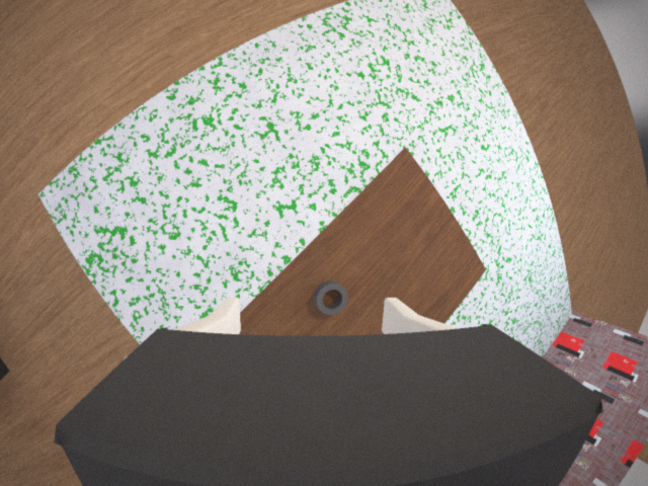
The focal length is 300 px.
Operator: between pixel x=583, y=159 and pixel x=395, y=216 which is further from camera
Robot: Pixel x=583, y=159 is more distant.
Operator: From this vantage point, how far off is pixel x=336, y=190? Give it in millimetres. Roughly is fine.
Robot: Maybe 466 mm.
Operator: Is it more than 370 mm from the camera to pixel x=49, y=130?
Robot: Yes.
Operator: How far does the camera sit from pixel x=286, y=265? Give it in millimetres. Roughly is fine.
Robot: Approximately 454 mm.
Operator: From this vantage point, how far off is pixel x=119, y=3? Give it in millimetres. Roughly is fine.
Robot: About 765 mm.
